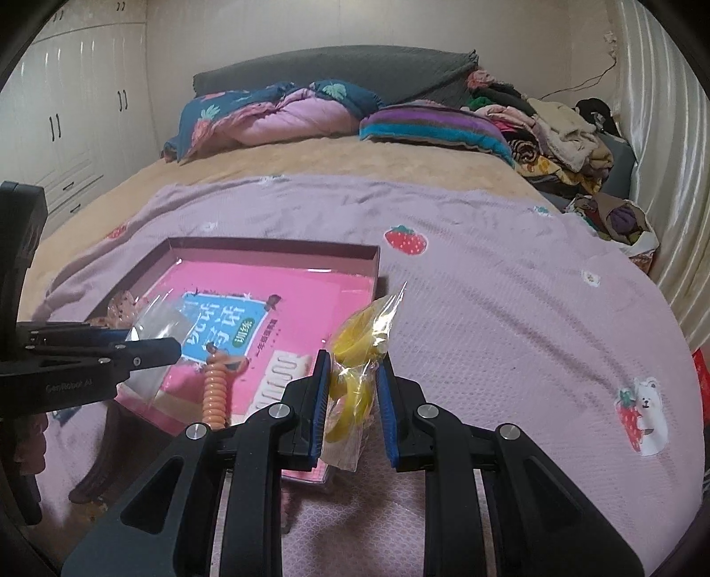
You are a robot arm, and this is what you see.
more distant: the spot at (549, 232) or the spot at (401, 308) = the spot at (549, 232)
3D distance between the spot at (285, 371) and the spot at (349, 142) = 39.0 in
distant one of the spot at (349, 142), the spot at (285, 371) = the spot at (349, 142)
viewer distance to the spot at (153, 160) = 77.5 in
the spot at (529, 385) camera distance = 7.0 in
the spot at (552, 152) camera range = 40.7 in
